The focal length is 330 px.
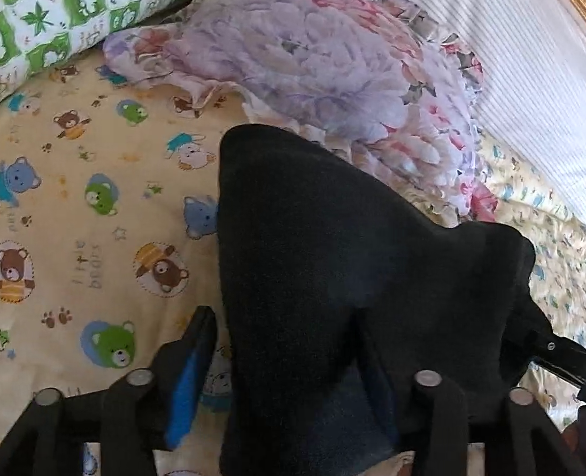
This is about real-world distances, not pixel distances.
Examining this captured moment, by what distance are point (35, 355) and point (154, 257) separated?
8.4cm

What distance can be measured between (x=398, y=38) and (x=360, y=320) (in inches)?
13.08

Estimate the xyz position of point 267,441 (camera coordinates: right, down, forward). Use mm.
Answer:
(-7, 64, 89)

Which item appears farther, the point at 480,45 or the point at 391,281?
the point at 480,45

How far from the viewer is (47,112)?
176mm

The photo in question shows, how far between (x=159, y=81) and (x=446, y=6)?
39.6cm

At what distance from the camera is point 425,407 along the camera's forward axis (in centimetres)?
6.6

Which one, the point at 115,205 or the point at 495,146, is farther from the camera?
the point at 495,146

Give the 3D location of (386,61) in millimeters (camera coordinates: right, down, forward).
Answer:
(95, -175, 288)

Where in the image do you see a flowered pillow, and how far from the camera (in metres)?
(315, 56), 0.268 metres

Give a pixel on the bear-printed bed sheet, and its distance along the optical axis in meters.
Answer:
(21, 217), 0.135 meters

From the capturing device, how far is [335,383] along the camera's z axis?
101mm

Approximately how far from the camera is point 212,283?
176 mm

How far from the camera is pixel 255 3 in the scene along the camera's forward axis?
25.7 centimetres

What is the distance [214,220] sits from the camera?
199 millimetres

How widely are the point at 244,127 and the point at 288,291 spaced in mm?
88

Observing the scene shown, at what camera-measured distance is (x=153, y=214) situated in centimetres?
18.0

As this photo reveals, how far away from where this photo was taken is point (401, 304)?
13.0 cm

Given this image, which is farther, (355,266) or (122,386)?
(355,266)
